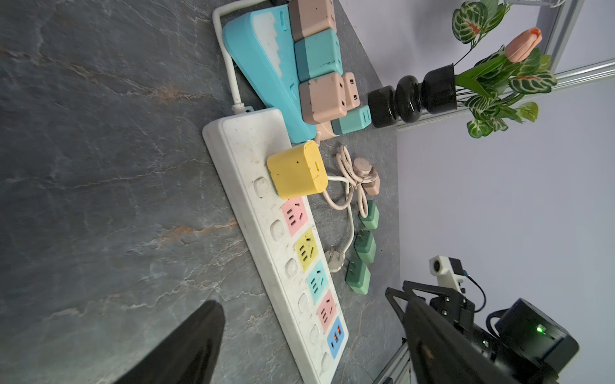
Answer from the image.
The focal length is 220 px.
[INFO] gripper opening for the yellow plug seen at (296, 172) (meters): 0.048
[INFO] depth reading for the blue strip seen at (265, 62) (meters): 0.192
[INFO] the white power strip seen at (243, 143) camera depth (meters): 0.180
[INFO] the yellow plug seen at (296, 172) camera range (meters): 0.185
